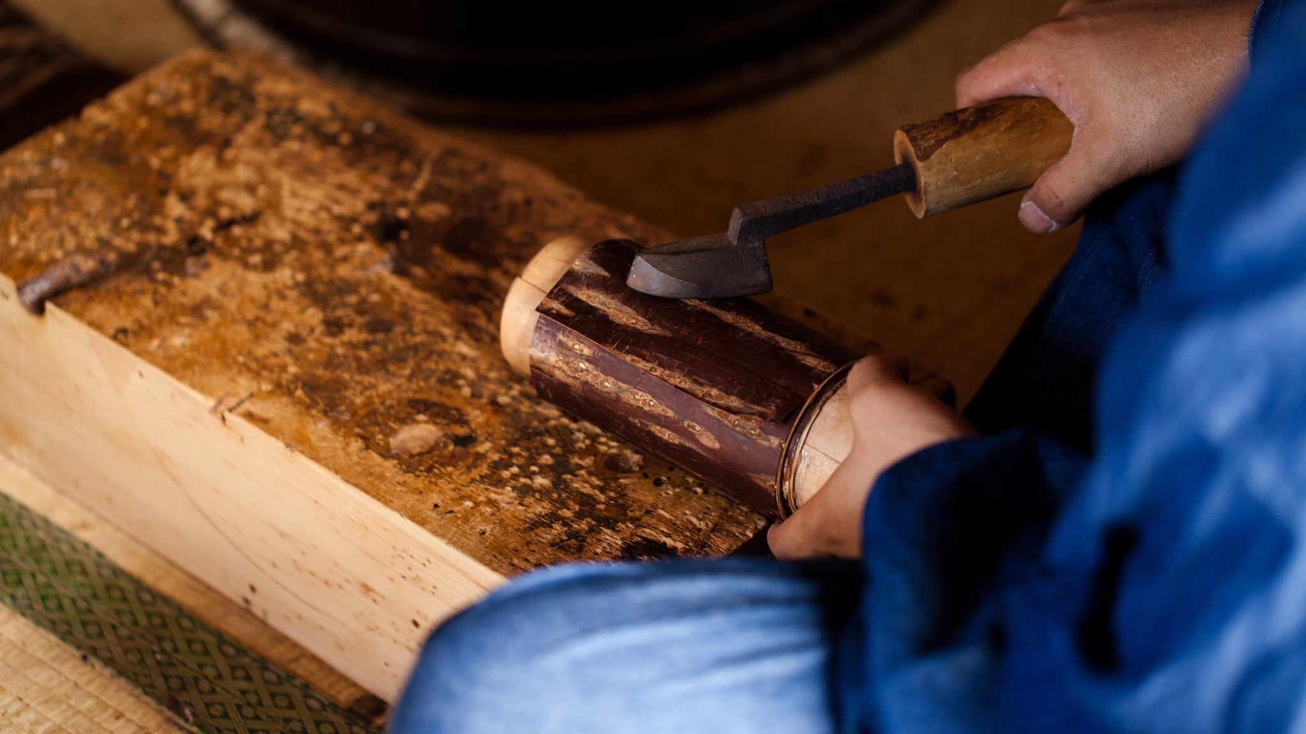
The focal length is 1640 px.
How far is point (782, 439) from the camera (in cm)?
63.8
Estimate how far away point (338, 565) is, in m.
0.720
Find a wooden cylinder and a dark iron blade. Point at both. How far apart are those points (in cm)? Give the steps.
Wooden cylinder: pixel (685, 375), depth ≈ 65.9 cm
Dark iron blade: pixel (748, 239), depth ≈ 65.3 cm
Difference across the image ≈ 6.0 cm
Depth difference = 65.9 − 65.3 = 0.6 cm
Total distance = √(difference across the image² + depth difference²) = √(6.0² + 0.6²) = 6.0 cm
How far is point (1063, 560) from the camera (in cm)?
46.9
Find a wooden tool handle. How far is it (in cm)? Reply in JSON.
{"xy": [981, 151], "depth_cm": 64.9}
